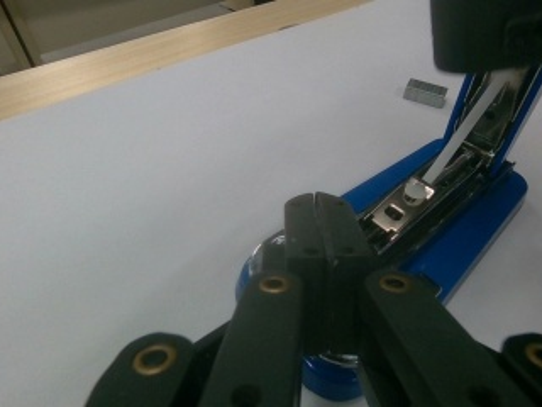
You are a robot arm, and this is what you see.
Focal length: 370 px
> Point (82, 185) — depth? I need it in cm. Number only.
17.0
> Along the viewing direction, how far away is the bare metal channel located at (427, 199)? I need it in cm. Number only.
12.8
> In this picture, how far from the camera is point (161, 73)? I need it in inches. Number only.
9.4
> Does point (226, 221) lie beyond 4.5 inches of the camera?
Yes.
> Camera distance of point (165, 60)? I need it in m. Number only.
0.299
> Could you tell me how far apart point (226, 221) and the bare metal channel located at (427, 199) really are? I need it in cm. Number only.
8.0
